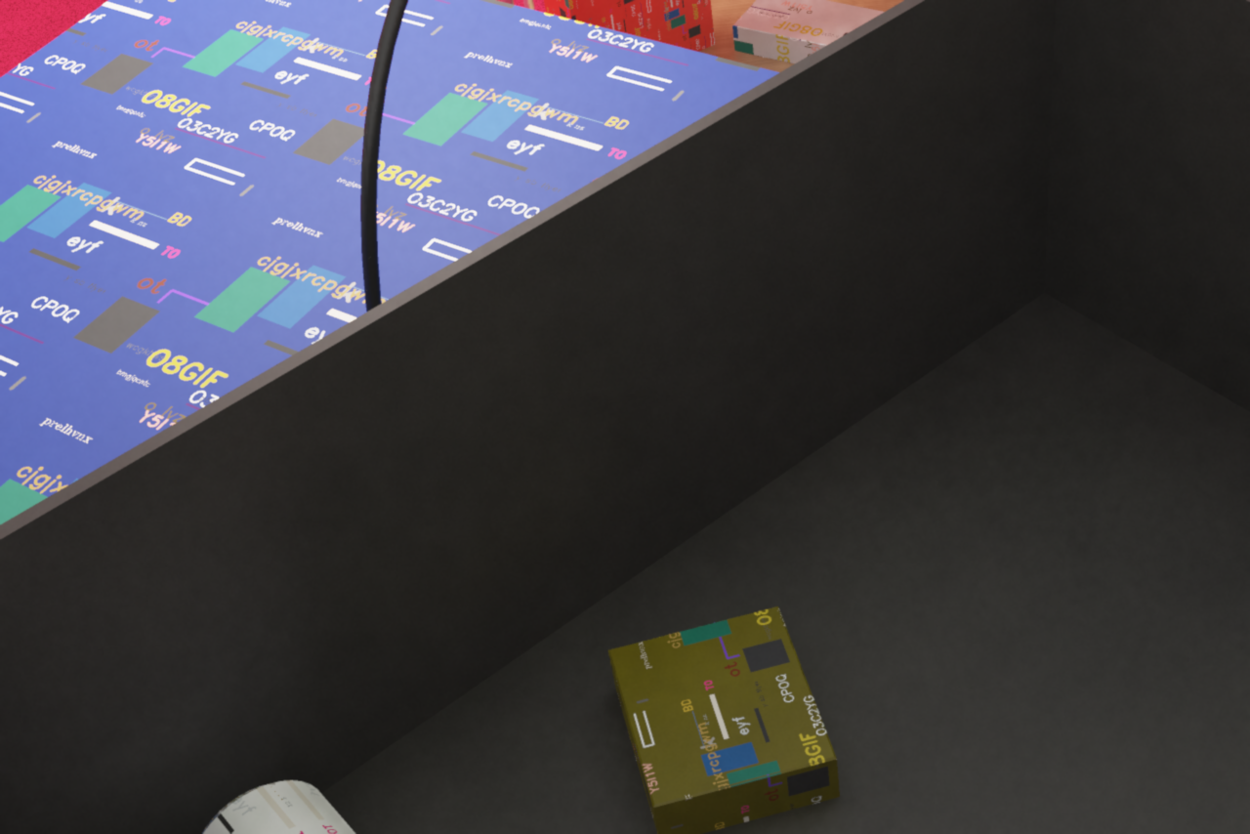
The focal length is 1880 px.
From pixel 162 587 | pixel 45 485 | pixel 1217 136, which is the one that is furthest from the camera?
pixel 45 485

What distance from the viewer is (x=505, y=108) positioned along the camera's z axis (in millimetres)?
1182

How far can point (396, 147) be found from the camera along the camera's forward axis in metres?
1.17

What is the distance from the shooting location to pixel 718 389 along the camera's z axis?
0.85 m

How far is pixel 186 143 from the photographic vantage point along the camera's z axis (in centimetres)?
119.9

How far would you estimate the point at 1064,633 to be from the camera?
82.6 cm

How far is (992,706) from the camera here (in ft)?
2.63

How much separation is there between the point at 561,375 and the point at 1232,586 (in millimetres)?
315

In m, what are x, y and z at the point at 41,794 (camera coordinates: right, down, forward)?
(-0.220, 0.142, 0.709)

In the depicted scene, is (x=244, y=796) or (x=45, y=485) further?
(x=45, y=485)

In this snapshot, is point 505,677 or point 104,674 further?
point 505,677

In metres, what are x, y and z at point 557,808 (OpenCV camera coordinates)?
(-0.029, 0.165, 0.793)

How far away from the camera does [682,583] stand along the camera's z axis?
875 mm

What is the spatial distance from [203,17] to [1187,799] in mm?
874

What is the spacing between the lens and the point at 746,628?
81.4 centimetres

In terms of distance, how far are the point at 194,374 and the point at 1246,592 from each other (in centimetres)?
55.8

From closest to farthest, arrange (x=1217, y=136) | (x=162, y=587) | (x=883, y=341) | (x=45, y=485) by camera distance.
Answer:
(x=162, y=587)
(x=1217, y=136)
(x=883, y=341)
(x=45, y=485)

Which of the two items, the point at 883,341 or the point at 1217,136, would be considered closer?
the point at 1217,136

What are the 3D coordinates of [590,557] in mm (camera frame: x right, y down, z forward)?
(-16, 64, 852)

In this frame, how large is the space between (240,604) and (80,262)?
0.46 metres

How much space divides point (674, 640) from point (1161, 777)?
20.9 centimetres

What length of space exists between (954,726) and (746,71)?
1.705ft

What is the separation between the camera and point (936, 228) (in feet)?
2.95
